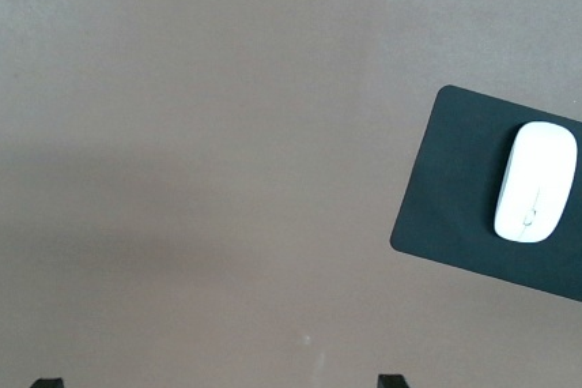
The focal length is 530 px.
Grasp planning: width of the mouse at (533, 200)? 59mm
